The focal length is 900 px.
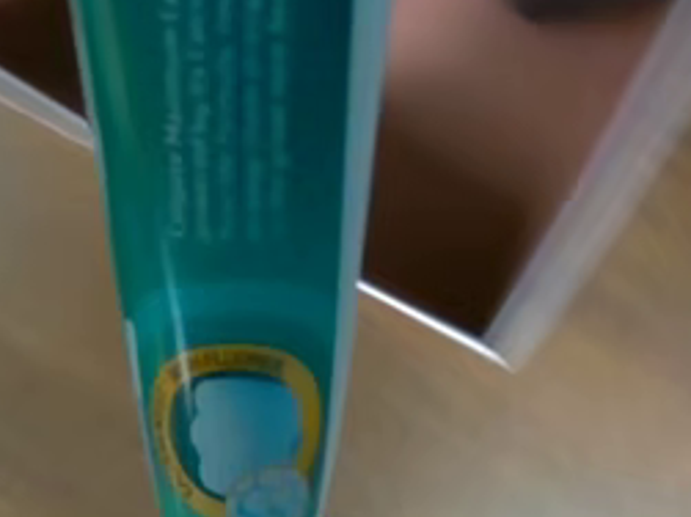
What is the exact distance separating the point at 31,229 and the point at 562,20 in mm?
214

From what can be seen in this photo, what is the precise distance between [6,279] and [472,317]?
182mm

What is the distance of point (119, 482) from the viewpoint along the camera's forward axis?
350 millimetres

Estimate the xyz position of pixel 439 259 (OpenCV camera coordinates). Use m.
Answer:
(0.033, 0.000, 0.334)

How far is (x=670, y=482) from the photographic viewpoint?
0.34 metres

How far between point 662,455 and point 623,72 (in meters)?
0.14

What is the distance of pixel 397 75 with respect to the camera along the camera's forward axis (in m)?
0.33

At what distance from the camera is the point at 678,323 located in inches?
13.19

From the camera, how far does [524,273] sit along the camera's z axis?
13.08 inches

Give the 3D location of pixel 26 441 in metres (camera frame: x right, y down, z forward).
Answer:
(-0.130, 0.075, 0.350)

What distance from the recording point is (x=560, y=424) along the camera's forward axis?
33.9 cm

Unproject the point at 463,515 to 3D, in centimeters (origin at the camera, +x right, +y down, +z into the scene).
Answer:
(4.3, 9.6, 34.3)

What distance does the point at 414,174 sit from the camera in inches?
13.13

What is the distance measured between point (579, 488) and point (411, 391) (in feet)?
0.23

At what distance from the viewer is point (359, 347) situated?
13.43 inches

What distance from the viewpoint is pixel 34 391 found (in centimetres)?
34.9

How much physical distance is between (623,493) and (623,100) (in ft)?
0.46
